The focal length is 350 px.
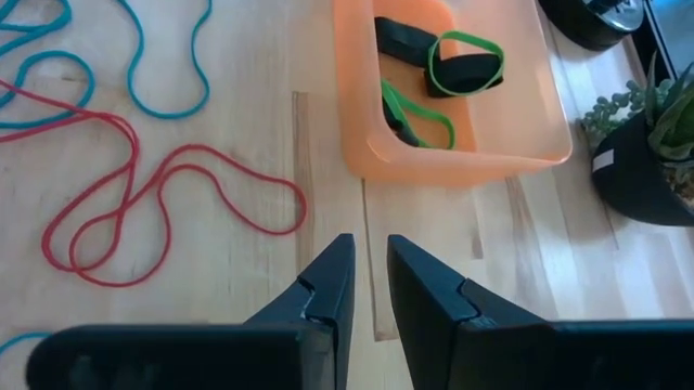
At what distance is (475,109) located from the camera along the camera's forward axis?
274 millimetres

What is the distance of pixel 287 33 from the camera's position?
0.783 feet

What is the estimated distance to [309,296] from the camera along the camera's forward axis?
6.6 centimetres

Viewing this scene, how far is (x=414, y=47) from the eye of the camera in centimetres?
24.9

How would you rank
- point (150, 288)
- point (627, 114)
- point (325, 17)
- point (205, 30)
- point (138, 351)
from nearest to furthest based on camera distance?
1. point (138, 351)
2. point (150, 288)
3. point (205, 30)
4. point (325, 17)
5. point (627, 114)

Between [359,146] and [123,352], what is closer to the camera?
[123,352]

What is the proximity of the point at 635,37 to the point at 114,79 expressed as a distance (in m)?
0.519

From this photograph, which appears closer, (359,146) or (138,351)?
(138,351)

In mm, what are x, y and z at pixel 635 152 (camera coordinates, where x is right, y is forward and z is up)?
(218, 262, 30)

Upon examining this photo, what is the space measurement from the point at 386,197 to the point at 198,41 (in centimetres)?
15.0

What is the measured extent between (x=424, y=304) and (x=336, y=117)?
17.5 centimetres

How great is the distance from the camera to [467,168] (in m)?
0.188

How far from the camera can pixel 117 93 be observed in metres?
0.188

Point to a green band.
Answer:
(467, 60)

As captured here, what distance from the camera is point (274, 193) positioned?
0.668ft

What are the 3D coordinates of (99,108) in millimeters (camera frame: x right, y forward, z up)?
(-128, 183, 44)

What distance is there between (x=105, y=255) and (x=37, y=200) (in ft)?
0.129

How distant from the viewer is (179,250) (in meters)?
0.177
